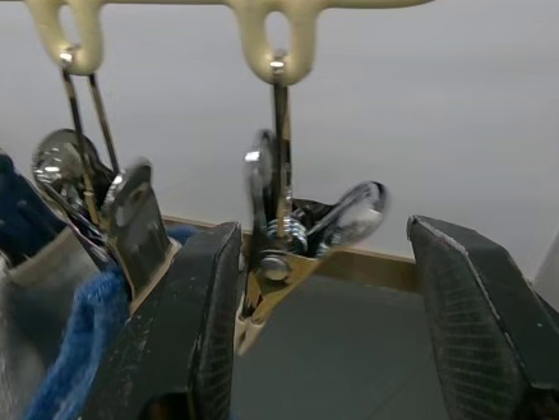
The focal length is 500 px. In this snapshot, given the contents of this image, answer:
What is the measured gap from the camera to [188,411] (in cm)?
6.3

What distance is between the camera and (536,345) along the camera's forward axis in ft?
0.215

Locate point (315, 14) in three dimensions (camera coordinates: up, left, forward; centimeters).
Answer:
(4.9, -0.9, 12.1)

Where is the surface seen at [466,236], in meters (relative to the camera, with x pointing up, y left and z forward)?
(-0.005, -0.033, 0.088)

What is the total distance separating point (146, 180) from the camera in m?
0.160

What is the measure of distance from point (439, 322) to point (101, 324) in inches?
4.04

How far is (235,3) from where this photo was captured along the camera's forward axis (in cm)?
12.1

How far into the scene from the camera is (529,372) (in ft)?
0.206

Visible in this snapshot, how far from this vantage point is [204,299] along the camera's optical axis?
0.074 metres

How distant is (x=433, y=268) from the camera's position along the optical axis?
0.309 feet

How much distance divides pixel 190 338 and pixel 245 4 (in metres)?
0.086

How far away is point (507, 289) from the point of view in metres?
0.073
